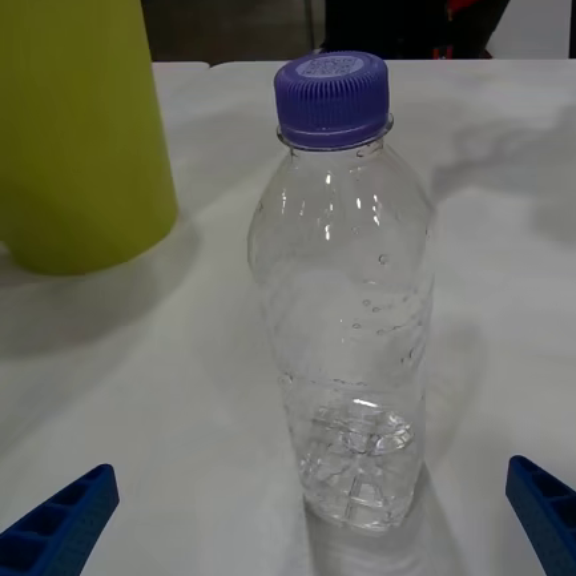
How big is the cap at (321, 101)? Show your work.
True span ≈ 2.9 cm
Endpoints: (277, 105), (387, 96)
Span in pixels = √((387 - 277)² + (105 - 96)²) = 110 px
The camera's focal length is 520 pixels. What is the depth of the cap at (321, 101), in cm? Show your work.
Depth = focal length × true span / span in pixels = 520 × 2.9 / 110 = 13.7 cm
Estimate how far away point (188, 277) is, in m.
0.425
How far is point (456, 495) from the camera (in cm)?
26.4
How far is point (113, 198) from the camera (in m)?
0.413
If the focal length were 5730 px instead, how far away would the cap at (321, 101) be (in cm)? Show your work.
Depth = focal length × true span / span in pixels = 5730 × 2.9 / 110 = 151.1 cm
